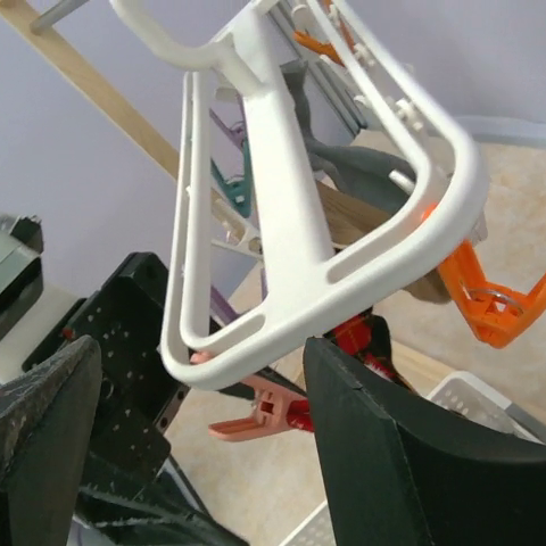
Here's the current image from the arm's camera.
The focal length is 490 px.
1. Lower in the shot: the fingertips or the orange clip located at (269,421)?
the orange clip located at (269,421)
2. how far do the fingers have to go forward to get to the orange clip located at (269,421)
3.2 cm
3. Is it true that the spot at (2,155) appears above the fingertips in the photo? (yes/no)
yes
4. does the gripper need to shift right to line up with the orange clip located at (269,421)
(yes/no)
yes
